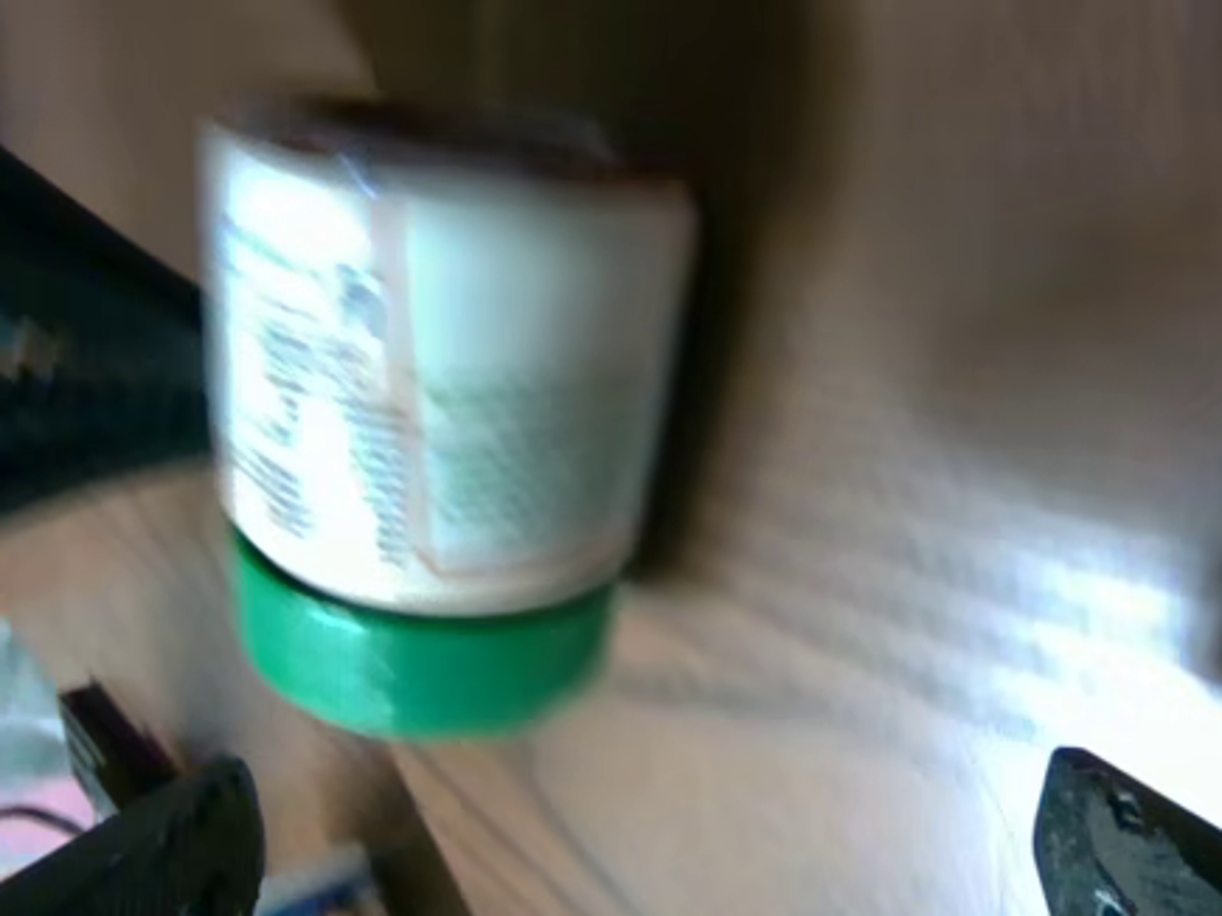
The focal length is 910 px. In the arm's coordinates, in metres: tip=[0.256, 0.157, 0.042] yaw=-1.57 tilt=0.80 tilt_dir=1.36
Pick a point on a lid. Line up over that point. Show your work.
Lid: pixel (400, 675)
Where the gripper would land: (910, 662)
Gap right in the picture ≈ -0.047 m
Gap up in the picture ≈ 0.001 m
Picture right, in the arm's axes = (cos(yaw), sin(yaw)) = (cos(-1.57), sin(-1.57)) = (0.001, -1.000)
Picture up, in the arm's axes = (-sin(yaw), cos(yaw)) = (1.000, 0.001)
Move = gap right × picture right + gap up × picture up = -0.047 × (0.001, -1.000) + 0.001 × (1.000, 0.001) = (0.001, 0.047) m
Goal = tip + move = (0.256, 0.157) + (0.001, 0.047) = (0.257, 0.204) m
Distance to move = √(0.001² + 0.047²) = 0.047 m
Lined up before the move (within 0.02 m)? 0.047 ≥ 0.02, so no
